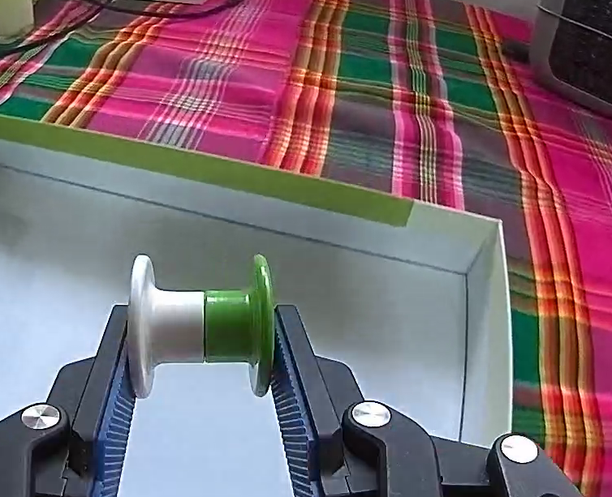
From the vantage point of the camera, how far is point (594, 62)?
0.305m

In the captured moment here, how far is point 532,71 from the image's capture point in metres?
0.351

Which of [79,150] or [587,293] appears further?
[587,293]

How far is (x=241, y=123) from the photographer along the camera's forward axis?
0.867 feet

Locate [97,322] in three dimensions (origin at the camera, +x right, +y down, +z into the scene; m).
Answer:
(-0.078, 0.029, 0.177)

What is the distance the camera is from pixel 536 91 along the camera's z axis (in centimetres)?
34.1

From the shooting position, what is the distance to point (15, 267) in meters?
0.184

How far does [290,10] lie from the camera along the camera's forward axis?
0.371 m

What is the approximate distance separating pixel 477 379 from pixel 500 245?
0.050 m

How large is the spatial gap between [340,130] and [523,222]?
4.40 inches

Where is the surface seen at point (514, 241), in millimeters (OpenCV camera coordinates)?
(106, -1, 237)

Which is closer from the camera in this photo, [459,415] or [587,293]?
[459,415]

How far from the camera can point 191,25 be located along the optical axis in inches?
13.10

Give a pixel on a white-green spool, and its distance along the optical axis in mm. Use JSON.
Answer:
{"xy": [202, 324], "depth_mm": 103}

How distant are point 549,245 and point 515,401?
0.090m

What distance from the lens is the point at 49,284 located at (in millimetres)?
183

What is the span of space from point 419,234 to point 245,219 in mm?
74
